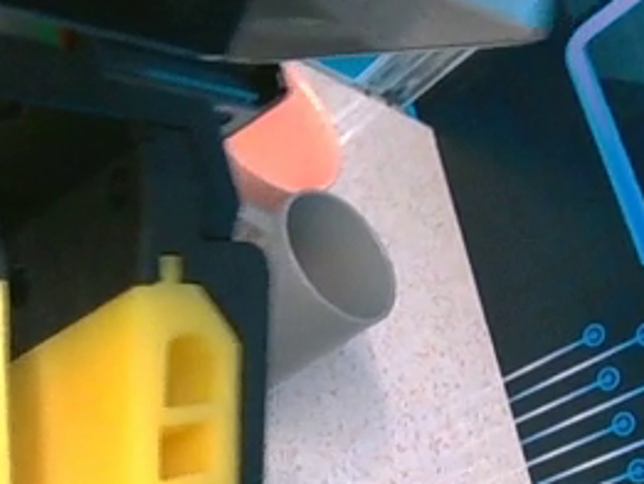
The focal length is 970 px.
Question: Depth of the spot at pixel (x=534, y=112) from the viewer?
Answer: around 0.855 m

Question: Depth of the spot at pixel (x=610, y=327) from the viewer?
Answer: around 0.743 m

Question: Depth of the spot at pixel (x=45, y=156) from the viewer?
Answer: around 0.127 m

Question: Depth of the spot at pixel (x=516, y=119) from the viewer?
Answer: around 0.868 m

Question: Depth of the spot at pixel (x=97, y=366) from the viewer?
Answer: around 0.128 m

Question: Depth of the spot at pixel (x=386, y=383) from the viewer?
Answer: around 0.680 m

